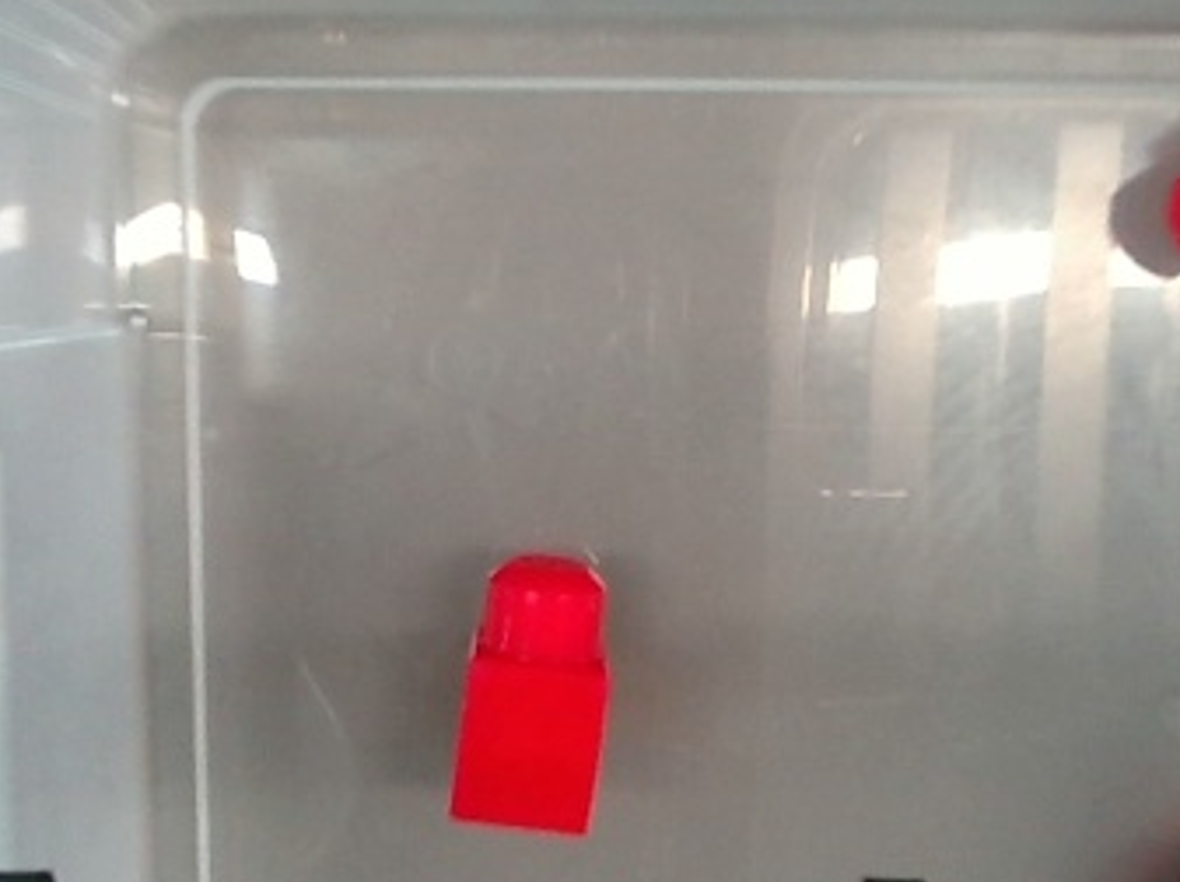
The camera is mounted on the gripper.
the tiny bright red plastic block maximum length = 6.0cm
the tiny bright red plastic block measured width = 3.1cm
